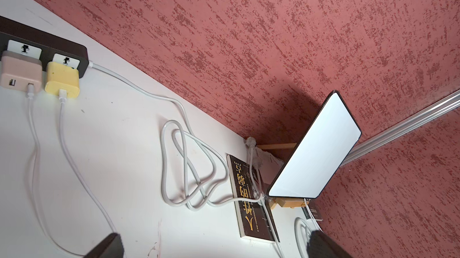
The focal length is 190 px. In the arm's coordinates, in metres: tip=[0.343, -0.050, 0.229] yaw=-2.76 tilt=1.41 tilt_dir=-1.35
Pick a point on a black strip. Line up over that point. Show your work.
Black strip: pixel (14, 36)
Going straight down, the gripper lands: below the image
Error right in the image ≈ -0.216 m
Error up in the image ≈ 0.238 m
Image right, in the arm's axes = (cos(yaw), sin(yaw)) = (cos(-2.76), sin(-2.76)) = (-0.928, -0.372)
Image up, in the arm's axes = (-sin(yaw), cos(yaw)) = (0.372, -0.928)
Move = error right * image right + error up * image up = -0.216 * (-0.928, -0.372) + 0.238 * (0.372, -0.928) = (0.289, -0.141) m
Goal = tip + move = (0.343, -0.050) + (0.289, -0.141) = (0.632, -0.191) m
Length of the move = sqrt(0.289^2 + (-0.141)^2) = 0.322 m
Lined up to begin with (within 0.02 m)? 0.322 >= 0.02, so no
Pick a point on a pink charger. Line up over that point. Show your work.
Pink charger: pixel (20, 74)
Going straight down, the gripper lands: below the image
Error right in the image ≈ -0.184 m
Error up in the image ≈ 0.207 m
Image right, in the arm's axes = (cos(yaw), sin(yaw)) = (cos(-2.76), sin(-2.76)) = (-0.928, -0.372)
Image up, in the arm's axes = (-sin(yaw), cos(yaw)) = (0.372, -0.928)
Move = error right * image right + error up * image up = -0.184 * (-0.928, -0.372) + 0.207 * (0.372, -0.928) = (0.248, -0.124) m
Goal = tip + move = (0.343, -0.050) + (0.248, -0.124) = (0.591, -0.174) m
Length of the move = sqrt(0.248^2 + (-0.124)^2) = 0.277 m
Lined up to begin with (within 0.02 m)? 0.277 >= 0.02, so no
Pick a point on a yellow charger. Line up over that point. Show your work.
Yellow charger: pixel (63, 80)
Going straight down, the gripper lands: below the image
Error right in the image ≈ -0.148 m
Error up in the image ≈ 0.237 m
Image right, in the arm's axes = (cos(yaw), sin(yaw)) = (cos(-2.76), sin(-2.76)) = (-0.928, -0.372)
Image up, in the arm's axes = (-sin(yaw), cos(yaw)) = (0.372, -0.928)
Move = error right * image right + error up * image up = -0.148 * (-0.928, -0.372) + 0.237 * (0.372, -0.928) = (0.226, -0.165) m
Goal = tip + move = (0.343, -0.050) + (0.226, -0.165) = (0.569, -0.215) m
Length of the move = sqrt(0.226^2 + (-0.165)^2) = 0.280 m
Lined up to begin with (within 0.02 m)? 0.280 >= 0.02, so no
